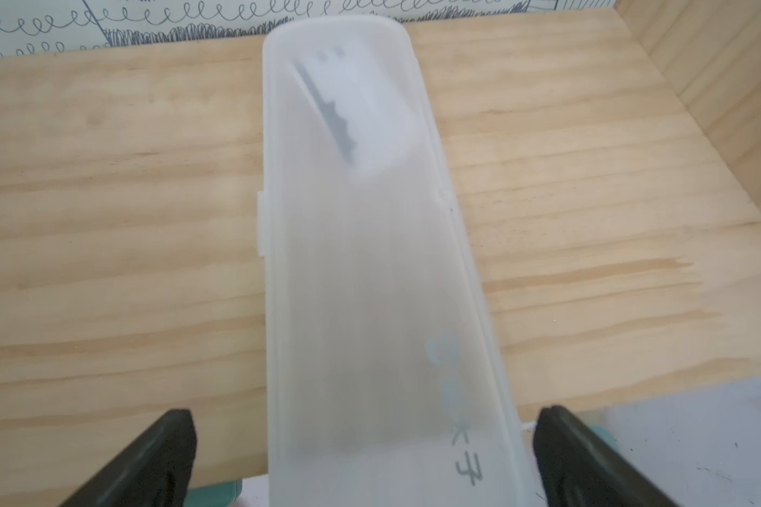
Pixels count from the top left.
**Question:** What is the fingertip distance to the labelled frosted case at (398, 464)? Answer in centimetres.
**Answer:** approximately 1.6 centimetres

